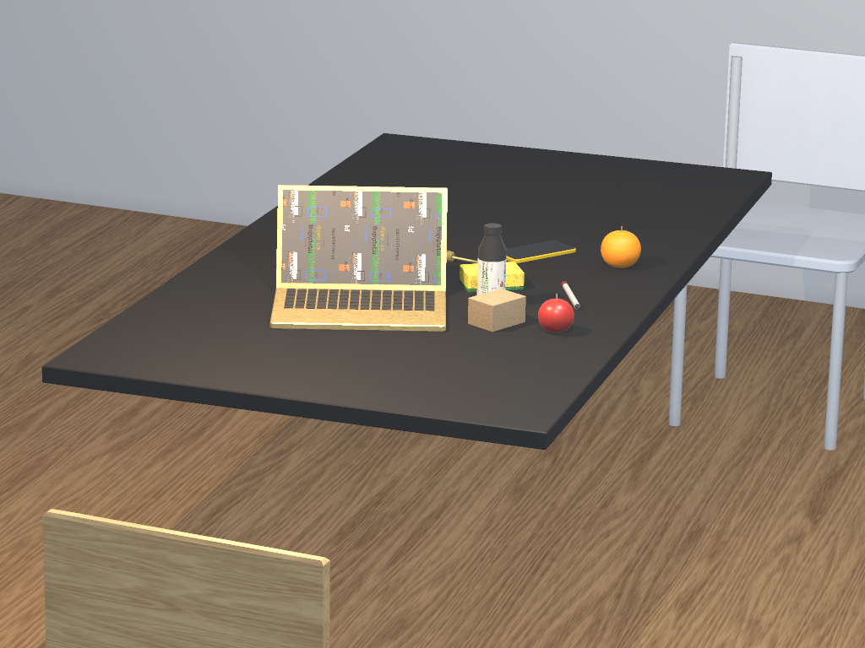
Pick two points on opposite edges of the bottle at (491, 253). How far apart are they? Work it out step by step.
Actual size ≈ 11.9 cm
Endpoints: (491, 291), (492, 224)
Size in pixels = √((492 - 491)² + (291 - 224)²) = 67 px
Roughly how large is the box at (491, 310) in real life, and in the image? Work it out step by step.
Actual size ≈ 10.0 cm
Endpoints: (468, 310), (524, 310)
Size in pixels = 524 - 468 = 56 px
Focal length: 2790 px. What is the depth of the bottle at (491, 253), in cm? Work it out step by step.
Depth = focal length × actual size / size in pixels = 2790 × 11.9 / 67 = 495.5 cm
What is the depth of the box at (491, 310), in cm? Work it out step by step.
Depth = focal length × actual size / size in pixels = 2790 × 10.0 / 56 = 498.2 cm
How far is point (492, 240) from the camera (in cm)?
489.6
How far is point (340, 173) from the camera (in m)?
5.79
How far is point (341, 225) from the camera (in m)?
4.99
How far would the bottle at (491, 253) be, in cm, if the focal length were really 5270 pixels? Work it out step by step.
Depth = focal length × actual size / size in pixels = 5270 × 11.9 / 67 = 936.0 cm
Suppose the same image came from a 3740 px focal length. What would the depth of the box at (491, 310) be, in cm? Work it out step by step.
Depth = focal length × actual size / size in pixels = 3740 × 10.0 / 56 = 667.9 cm
